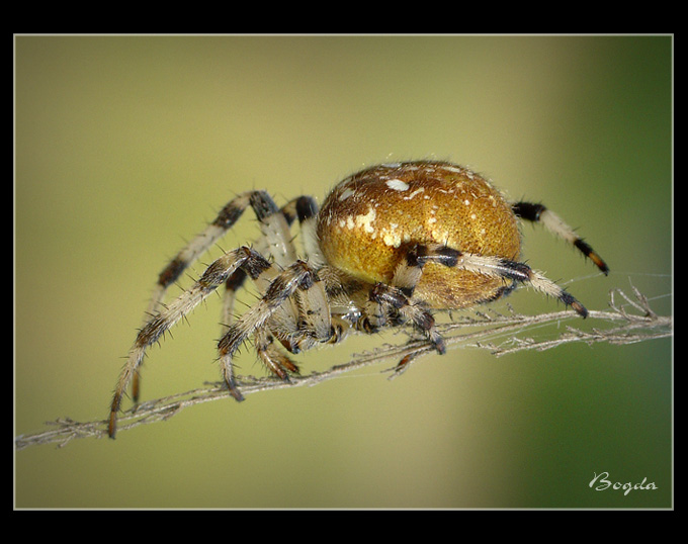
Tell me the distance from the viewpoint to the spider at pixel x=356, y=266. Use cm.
4.9 centimeters
